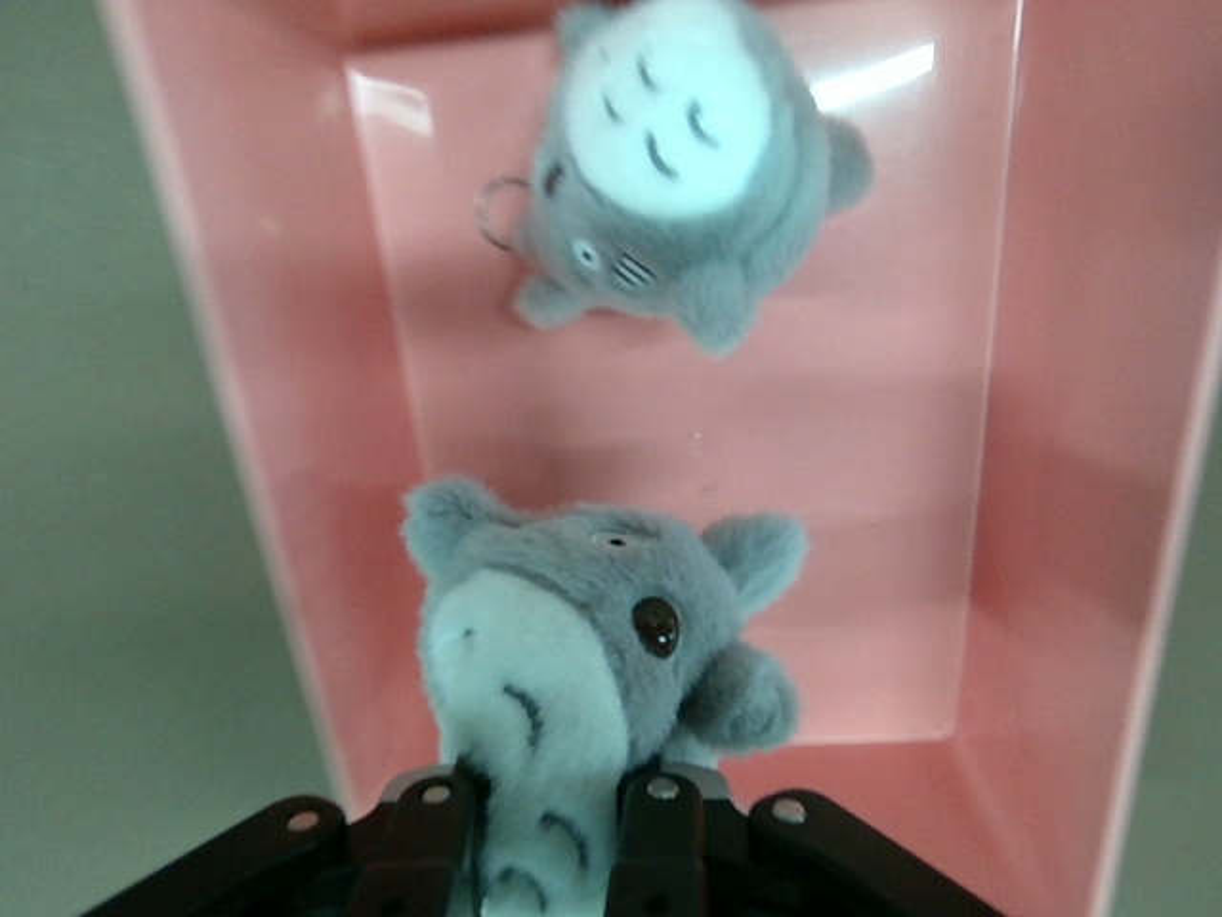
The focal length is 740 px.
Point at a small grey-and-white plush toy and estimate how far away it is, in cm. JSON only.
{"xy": [583, 654], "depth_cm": 12.4}
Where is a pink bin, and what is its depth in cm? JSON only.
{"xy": [974, 390], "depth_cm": 27.1}
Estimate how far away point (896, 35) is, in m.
0.23
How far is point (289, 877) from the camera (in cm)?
10.0
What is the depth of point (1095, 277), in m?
0.21
